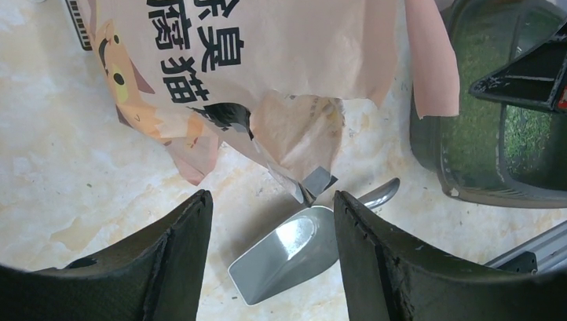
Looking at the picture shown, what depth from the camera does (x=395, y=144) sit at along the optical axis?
0.47m

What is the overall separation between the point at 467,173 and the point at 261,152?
307mm

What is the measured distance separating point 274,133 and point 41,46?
225 mm

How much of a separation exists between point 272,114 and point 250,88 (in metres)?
0.11

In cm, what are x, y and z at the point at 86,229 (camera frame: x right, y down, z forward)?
(-19.1, 6.7, 32.1)

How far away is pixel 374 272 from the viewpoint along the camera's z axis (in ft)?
0.30

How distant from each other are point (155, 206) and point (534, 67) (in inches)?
15.62

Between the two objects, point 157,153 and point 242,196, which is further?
point 242,196

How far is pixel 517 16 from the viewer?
1.222 feet

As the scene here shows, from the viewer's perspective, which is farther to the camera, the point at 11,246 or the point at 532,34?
the point at 532,34

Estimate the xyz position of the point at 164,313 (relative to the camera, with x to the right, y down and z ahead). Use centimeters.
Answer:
(-3.0, 3.9, 8.5)

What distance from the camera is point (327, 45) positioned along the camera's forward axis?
0.512ft

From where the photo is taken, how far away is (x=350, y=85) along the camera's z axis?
0.535 feet

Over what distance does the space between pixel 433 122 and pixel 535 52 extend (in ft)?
0.40

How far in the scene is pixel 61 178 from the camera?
30.9 centimetres

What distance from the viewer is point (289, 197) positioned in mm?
408

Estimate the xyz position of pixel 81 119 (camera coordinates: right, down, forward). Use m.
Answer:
(-0.191, -0.039, 0.312)

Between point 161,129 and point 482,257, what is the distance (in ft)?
1.80

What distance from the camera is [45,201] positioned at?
30.5 cm

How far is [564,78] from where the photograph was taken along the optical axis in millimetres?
304

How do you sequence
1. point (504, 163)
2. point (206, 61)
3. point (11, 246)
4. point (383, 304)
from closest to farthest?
1. point (383, 304)
2. point (206, 61)
3. point (11, 246)
4. point (504, 163)

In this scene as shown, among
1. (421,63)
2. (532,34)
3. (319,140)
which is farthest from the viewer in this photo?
(532,34)

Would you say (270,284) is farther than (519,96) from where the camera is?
Yes
